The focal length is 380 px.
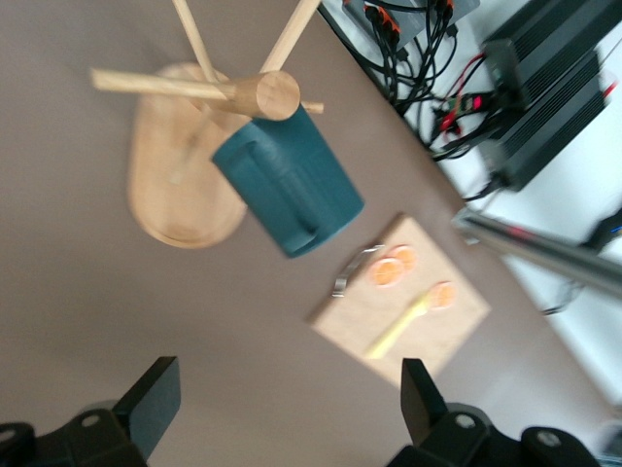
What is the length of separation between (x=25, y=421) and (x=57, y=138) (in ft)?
1.19

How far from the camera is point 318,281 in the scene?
0.60m

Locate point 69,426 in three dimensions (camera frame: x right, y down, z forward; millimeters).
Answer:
(-67, 52, 103)

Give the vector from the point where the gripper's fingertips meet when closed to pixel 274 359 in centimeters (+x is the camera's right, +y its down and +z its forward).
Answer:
(-5.4, 13.7, 45.1)

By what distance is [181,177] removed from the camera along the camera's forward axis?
0.46m

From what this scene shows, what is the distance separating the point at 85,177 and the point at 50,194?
4.0cm

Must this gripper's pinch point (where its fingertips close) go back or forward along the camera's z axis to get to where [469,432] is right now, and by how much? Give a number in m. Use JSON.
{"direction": "back", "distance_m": 0.065}

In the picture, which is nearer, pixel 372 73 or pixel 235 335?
pixel 372 73

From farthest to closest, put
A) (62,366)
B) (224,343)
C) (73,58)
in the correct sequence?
(224,343), (62,366), (73,58)

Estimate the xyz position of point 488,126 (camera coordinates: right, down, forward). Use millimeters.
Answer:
(289, -183, 620)

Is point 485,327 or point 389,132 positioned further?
point 485,327

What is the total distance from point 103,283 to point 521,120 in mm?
662

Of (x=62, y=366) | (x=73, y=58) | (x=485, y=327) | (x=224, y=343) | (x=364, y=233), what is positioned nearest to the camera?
(x=73, y=58)

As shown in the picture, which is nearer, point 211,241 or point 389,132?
point 211,241

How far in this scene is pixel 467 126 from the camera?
626 mm

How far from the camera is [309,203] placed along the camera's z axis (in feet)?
0.73

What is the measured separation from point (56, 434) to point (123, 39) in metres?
0.41

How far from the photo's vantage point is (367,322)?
65.4 cm

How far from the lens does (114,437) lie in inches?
3.76

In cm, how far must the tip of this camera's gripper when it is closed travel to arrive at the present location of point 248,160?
11.8

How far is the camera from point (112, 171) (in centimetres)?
42.9

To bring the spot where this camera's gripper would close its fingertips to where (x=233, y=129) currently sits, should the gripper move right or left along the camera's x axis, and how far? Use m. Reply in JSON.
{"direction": "left", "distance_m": 0.088}

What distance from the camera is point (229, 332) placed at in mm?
563

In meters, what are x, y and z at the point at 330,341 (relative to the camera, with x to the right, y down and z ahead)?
(0.029, 0.179, 0.653)

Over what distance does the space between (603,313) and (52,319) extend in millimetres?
1288

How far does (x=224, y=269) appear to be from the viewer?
52.7cm

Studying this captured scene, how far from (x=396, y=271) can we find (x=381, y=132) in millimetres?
233
